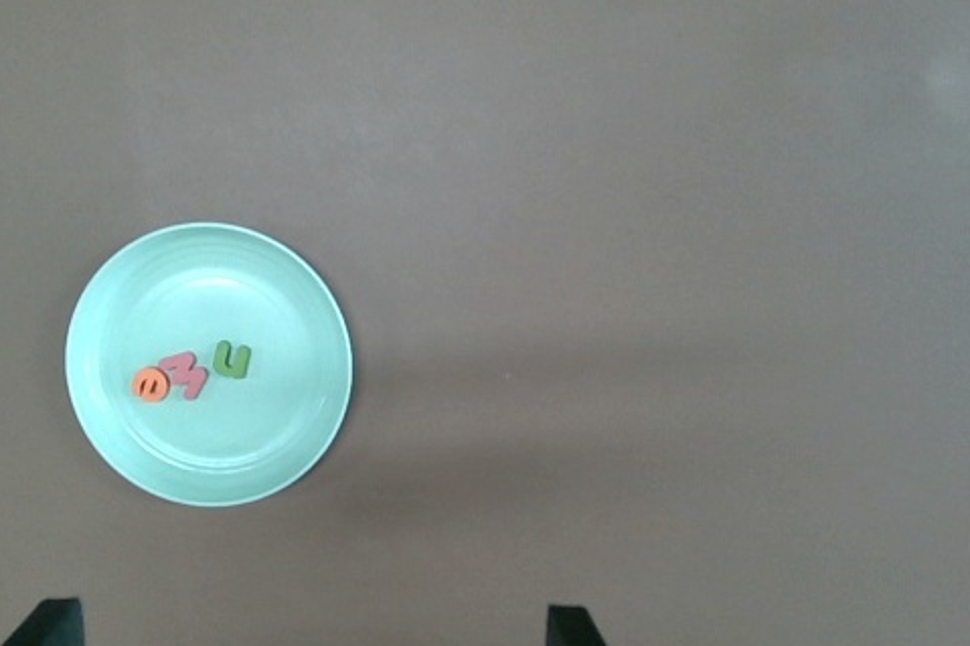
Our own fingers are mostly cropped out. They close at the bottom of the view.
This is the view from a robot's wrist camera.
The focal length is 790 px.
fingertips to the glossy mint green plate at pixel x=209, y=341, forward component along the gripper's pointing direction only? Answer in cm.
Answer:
About 39.9 centimetres, forward only.
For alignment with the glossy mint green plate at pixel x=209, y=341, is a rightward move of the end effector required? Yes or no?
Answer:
no
